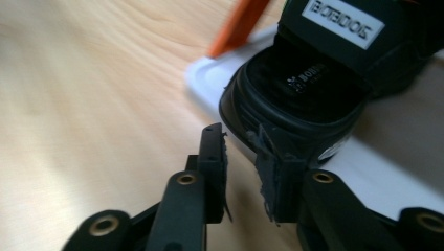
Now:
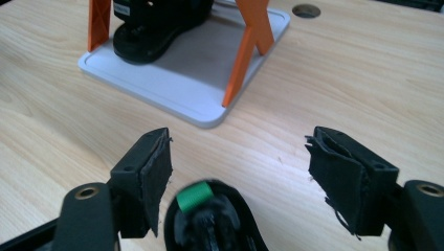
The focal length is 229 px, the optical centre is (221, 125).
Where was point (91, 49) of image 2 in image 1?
[216, 54]
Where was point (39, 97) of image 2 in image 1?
[91, 125]
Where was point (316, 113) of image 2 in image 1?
out of view
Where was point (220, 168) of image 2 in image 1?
out of view
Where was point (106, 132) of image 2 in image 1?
out of view
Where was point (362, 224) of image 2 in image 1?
on the gripper
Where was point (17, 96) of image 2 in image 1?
[51, 106]
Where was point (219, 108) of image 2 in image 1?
out of view
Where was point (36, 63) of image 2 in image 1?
[107, 46]
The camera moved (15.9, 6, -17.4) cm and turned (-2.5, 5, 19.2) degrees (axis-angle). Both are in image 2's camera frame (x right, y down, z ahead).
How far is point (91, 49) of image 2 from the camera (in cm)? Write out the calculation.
Match in image 1: (216, 54)
Lens distortion: small
With the camera's turn undone = (216, 54) rotated by (2.5, -5, -19.2) degrees = (171, 51)
Shift in x = 171 - 91 = 80 px
Pixels from centre = 171 - 221 = -50 px
Depth = (focal length * move right - pixels from centre * move ahead) / shift = (229 * 15.9 - (-50) * (-17.4)) / 80 = (3641.1 - 870) / 80 = 2771.1 / 80 = 34.6 cm
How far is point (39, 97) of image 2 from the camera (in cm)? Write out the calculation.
Match in image 1: (91, 125)
Lens distortion: small
With the camera's turn undone = (91, 125) rotated by (2.5, -5, -19.2) degrees = (70, 163)
Shift in y = 163 - 97 = 66 px
Pixels from centre = 163 - 125 = 38 px
Depth = (focal length * move down - pixels from centre * move ahead) / shift = (229 * 6 - 38 * (-17.4)) / 66 = (1374 - (-661.2)) / 66 = 2035.2 / 66 = 30.8 cm
